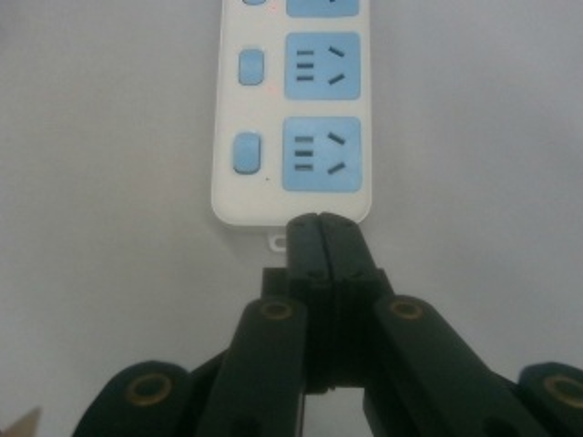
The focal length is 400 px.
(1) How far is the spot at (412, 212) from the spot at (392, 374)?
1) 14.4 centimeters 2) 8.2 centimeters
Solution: 1
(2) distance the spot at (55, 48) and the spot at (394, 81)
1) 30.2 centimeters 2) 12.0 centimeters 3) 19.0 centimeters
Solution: 3
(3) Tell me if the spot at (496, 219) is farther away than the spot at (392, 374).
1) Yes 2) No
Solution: 1
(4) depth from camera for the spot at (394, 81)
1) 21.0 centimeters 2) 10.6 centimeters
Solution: 1
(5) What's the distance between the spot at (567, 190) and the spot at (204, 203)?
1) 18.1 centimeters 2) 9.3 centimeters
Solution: 1
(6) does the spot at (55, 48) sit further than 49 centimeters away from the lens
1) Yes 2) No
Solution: 2
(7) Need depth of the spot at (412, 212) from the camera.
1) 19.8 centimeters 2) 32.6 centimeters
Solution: 1
